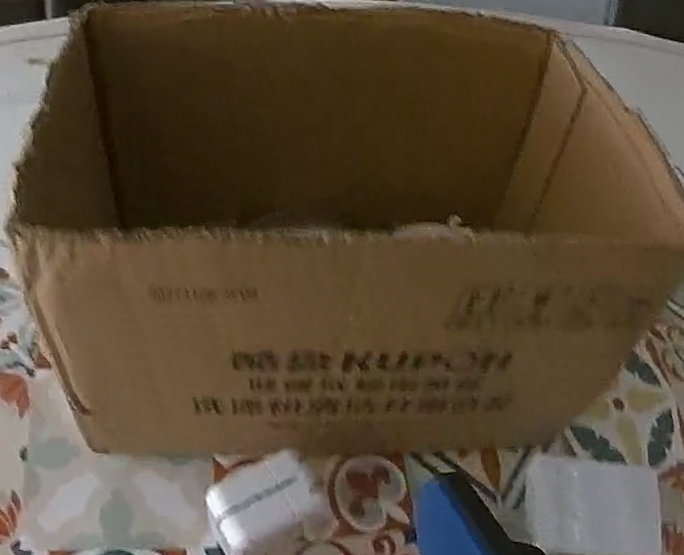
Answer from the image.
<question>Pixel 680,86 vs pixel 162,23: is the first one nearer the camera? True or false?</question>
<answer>false</answer>
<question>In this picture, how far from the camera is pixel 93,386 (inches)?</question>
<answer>8.6 inches</answer>
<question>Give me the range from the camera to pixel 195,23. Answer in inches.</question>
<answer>10.2 inches</answer>
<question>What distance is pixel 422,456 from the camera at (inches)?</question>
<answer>11.8 inches</answer>
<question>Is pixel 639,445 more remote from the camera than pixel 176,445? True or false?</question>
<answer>true</answer>
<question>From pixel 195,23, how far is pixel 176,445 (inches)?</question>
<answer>7.4 inches</answer>
